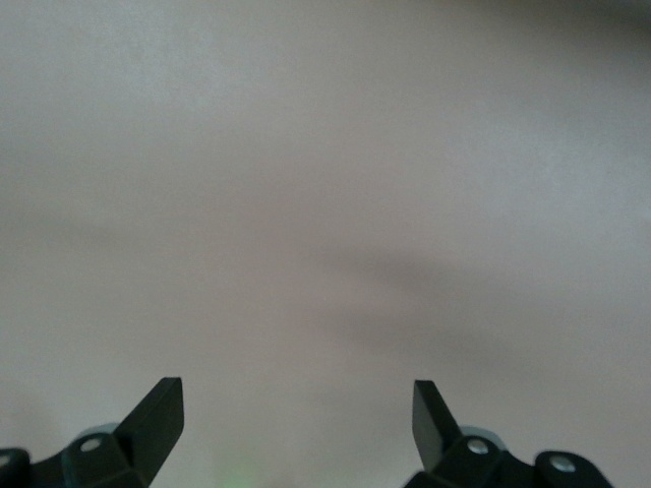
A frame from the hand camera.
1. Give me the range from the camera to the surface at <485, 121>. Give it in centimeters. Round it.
Approximately 53 cm.
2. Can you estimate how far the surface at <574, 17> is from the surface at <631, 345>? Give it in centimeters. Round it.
Approximately 49 cm.
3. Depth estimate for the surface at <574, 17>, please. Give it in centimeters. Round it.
Approximately 50 cm.
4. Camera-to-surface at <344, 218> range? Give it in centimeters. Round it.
Approximately 54 cm.
